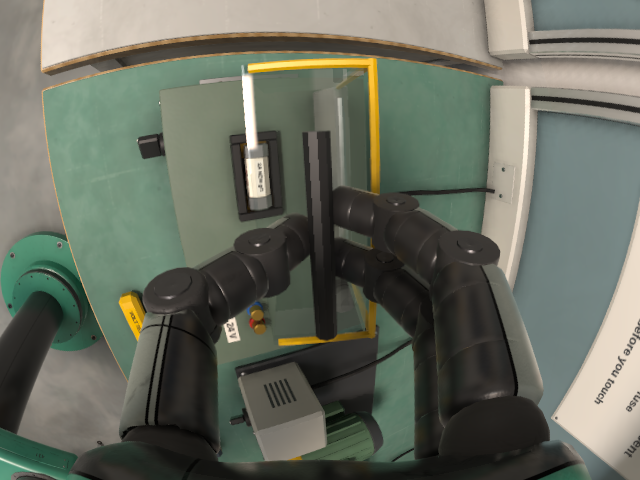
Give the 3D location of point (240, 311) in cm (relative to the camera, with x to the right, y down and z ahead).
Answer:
(-2.5, 2.3, 9.5)

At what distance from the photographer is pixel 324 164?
0.341 ft

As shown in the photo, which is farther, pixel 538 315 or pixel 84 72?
pixel 84 72

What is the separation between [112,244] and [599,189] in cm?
70.0

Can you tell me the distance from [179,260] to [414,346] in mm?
349

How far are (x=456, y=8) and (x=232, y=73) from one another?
39.9cm

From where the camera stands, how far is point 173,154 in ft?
0.810

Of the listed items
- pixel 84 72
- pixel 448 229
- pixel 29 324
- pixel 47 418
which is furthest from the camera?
pixel 47 418

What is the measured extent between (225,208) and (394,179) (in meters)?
0.272

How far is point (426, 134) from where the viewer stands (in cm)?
45.2

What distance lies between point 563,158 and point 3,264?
1723 mm

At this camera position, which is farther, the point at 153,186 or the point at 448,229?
the point at 153,186

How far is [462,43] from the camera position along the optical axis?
16.63 inches

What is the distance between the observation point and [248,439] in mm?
525

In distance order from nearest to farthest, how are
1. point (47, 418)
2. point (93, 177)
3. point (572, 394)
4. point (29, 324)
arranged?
point (93, 177), point (572, 394), point (29, 324), point (47, 418)

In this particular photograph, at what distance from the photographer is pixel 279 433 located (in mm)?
359

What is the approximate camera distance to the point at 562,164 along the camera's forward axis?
40.4 cm

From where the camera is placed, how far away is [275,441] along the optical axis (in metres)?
0.362

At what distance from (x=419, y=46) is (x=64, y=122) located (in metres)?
0.493

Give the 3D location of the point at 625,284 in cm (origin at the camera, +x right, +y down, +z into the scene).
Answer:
(47.9, 7.0, 31.8)

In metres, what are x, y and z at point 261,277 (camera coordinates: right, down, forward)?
(-0.019, 0.012, 0.097)

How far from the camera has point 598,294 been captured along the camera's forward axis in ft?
1.214

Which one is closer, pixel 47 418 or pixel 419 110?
pixel 419 110
